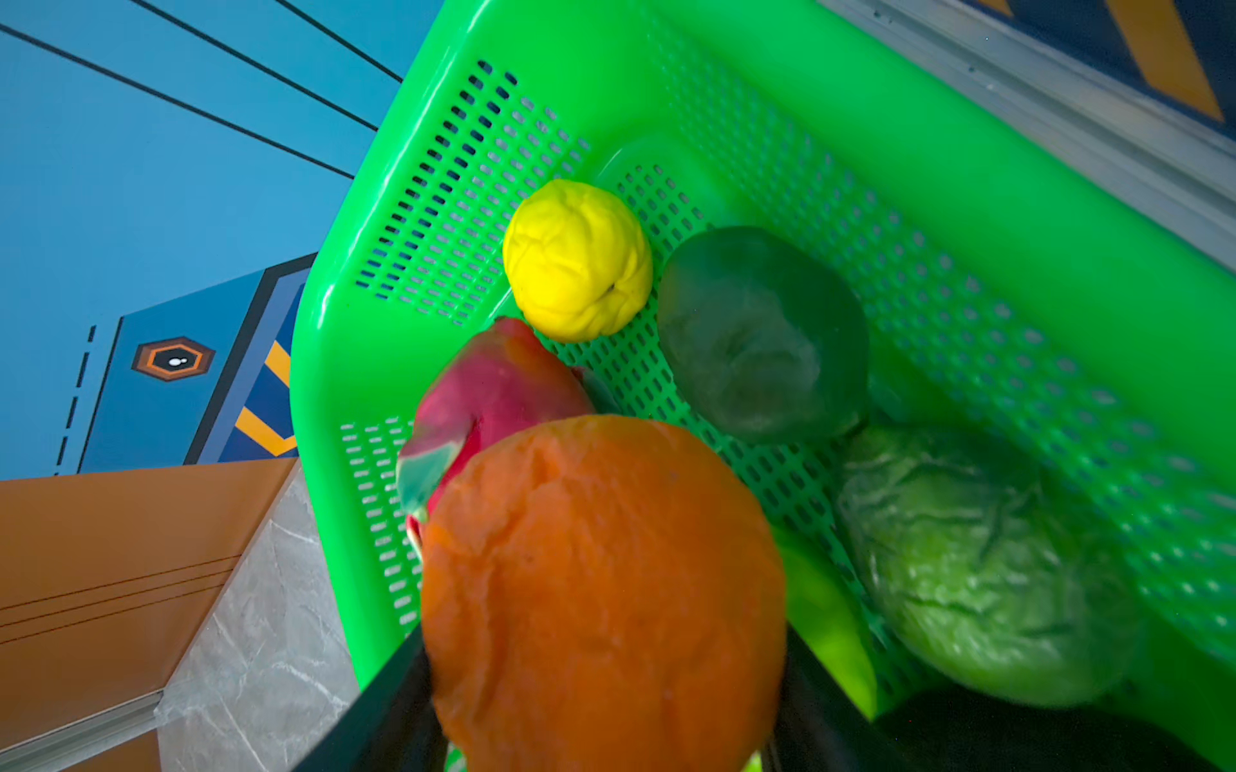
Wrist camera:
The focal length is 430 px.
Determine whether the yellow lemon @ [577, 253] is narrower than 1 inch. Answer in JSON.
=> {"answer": false}
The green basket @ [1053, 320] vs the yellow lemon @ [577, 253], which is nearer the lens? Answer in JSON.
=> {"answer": "green basket"}
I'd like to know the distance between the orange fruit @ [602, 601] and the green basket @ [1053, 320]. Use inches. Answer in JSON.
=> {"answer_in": 3.7}
